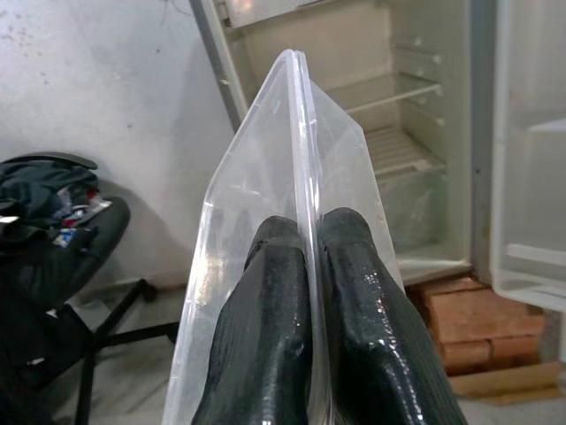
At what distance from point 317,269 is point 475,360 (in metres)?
0.909

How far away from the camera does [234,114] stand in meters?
0.637

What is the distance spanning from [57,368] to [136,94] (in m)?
0.761

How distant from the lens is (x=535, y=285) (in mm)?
653

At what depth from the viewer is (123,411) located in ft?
3.298

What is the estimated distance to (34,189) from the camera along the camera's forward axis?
37.64 inches

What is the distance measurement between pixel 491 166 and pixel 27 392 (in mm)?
1111

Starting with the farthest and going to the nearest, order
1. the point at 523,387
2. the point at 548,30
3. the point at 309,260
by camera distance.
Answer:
the point at 523,387, the point at 548,30, the point at 309,260

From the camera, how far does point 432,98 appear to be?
78.3 cm

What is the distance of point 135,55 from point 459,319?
1.078m

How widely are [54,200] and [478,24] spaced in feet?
3.445

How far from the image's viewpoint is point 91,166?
1.104 meters

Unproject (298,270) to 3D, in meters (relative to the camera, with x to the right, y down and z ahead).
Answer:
(0.003, 0.011, 0.068)

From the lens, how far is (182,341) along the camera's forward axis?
0.169 m

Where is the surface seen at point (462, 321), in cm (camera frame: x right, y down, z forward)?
(40.1, 25.1, 80.3)

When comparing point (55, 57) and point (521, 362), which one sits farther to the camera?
point (55, 57)

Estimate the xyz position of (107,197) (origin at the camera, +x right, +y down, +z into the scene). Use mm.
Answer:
(-552, -36, 1132)

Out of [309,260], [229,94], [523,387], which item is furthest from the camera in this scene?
[523,387]

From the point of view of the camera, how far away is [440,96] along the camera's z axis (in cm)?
74.8

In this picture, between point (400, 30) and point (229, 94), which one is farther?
point (400, 30)

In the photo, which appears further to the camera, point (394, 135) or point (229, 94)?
point (394, 135)

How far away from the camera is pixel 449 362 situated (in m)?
0.812

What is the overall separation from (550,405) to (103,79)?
55.13 inches
